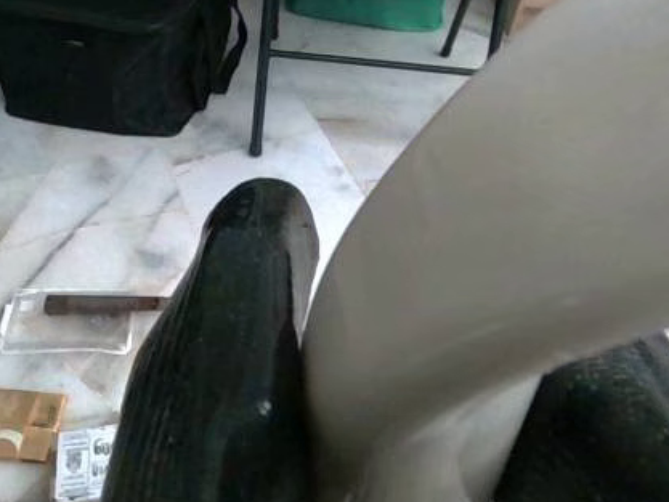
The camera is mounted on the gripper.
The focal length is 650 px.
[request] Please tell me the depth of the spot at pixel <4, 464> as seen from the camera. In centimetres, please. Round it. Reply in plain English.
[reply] The spot at pixel <4, 464> sits 71 centimetres from the camera.
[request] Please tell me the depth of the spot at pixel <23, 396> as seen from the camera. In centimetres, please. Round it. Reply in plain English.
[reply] The spot at pixel <23, 396> sits 75 centimetres from the camera.
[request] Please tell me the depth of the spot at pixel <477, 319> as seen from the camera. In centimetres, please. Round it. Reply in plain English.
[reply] The spot at pixel <477, 319> sits 7 centimetres from the camera.
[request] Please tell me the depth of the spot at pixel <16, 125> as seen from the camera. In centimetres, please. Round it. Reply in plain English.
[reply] The spot at pixel <16, 125> sits 105 centimetres from the camera.
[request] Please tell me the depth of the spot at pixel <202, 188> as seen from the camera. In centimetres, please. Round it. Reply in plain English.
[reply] The spot at pixel <202, 188> sits 101 centimetres from the camera.
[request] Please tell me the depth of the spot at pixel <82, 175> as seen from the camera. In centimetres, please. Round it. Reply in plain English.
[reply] The spot at pixel <82, 175> sits 100 centimetres from the camera.
